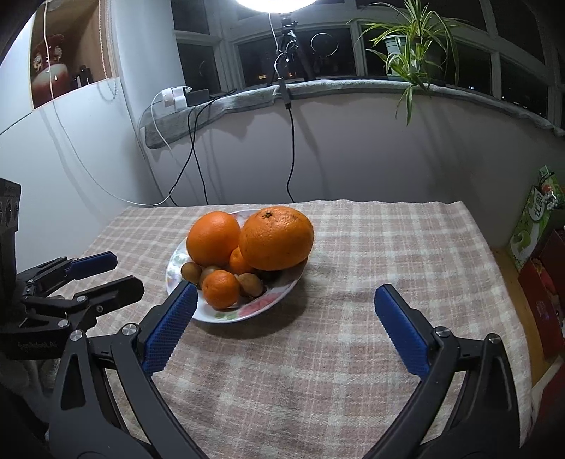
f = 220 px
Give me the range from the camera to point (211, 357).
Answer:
From the look of it, point (211, 357) is 176 mm from the camera.
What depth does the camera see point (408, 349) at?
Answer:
Seen from the camera, point (408, 349) lies at a depth of 67 mm.
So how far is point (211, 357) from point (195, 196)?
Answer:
From point (211, 357) to point (195, 196) it is 545 mm.
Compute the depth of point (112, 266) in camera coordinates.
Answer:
Measured from the camera, point (112, 266) is 166 mm away.
